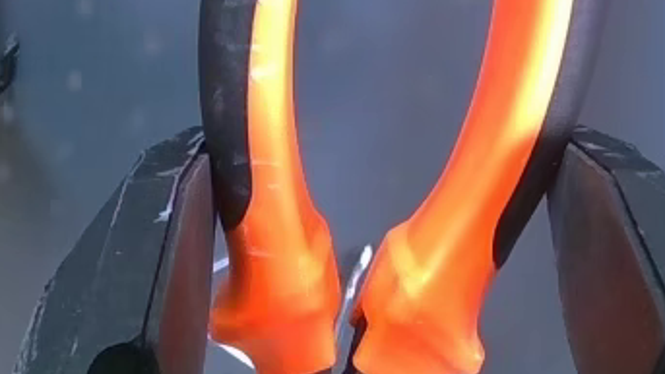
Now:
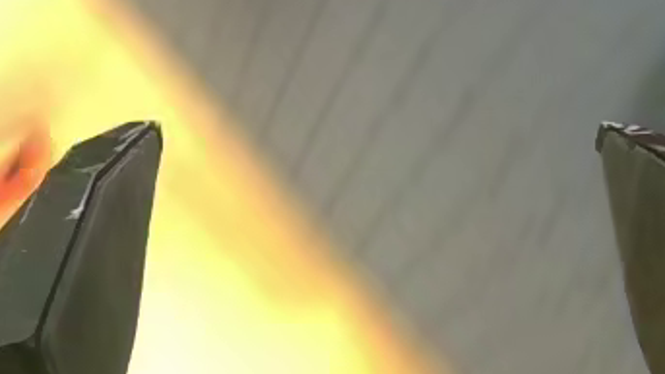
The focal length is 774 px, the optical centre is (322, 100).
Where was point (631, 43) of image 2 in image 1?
out of view
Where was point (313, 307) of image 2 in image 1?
out of view
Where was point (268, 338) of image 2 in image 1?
out of view
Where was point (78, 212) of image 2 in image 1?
on the gripper
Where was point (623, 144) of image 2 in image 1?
on the gripper
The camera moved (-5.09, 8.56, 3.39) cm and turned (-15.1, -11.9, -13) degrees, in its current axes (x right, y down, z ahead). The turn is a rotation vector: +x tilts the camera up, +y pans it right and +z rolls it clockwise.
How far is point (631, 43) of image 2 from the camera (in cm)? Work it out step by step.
Same point in image 1: out of view, so can't triangulate
Depth ≈ 22.9 cm
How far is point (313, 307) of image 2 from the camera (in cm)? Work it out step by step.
Same point in image 1: out of view, so can't triangulate
Depth ≈ 37.5 cm
